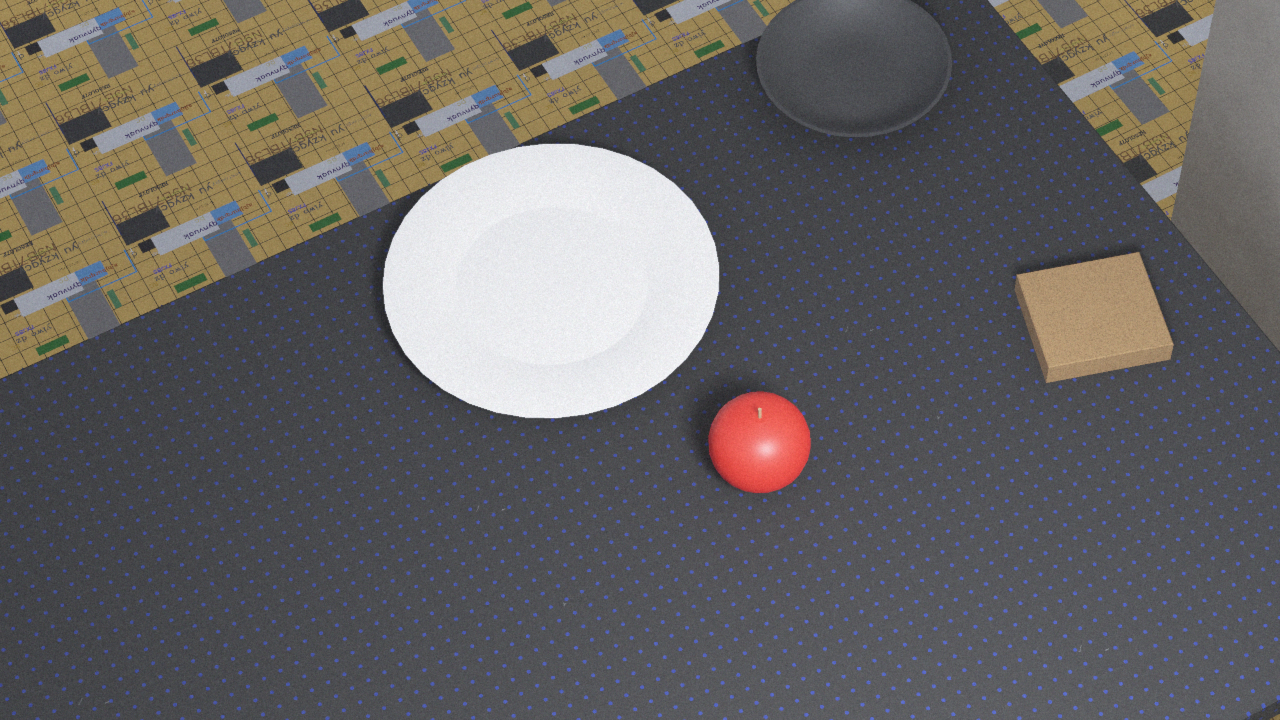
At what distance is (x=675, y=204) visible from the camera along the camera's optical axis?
2250 millimetres

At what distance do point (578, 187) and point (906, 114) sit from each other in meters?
0.264

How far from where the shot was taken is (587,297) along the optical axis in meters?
2.215

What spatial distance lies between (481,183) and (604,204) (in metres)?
0.097

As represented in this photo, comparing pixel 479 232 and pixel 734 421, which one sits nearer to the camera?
pixel 734 421

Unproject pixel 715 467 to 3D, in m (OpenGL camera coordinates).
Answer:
(0.054, -0.077, -2.100)

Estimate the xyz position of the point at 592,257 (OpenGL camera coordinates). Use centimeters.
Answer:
(-3.6, 7.8, -223.6)

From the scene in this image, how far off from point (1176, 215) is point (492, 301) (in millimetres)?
1004

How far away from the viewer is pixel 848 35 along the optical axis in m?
2.350

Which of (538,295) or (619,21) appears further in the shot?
(619,21)

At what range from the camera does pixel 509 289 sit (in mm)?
2221

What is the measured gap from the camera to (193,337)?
2.210m

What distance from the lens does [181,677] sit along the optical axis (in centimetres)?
204.9

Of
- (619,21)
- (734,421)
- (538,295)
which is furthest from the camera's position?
(619,21)

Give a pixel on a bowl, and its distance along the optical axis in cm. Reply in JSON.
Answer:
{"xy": [854, 64], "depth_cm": 233.4}

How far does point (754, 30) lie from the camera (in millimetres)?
3416

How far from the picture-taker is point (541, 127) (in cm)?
334.5

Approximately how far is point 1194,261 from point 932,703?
43.1cm
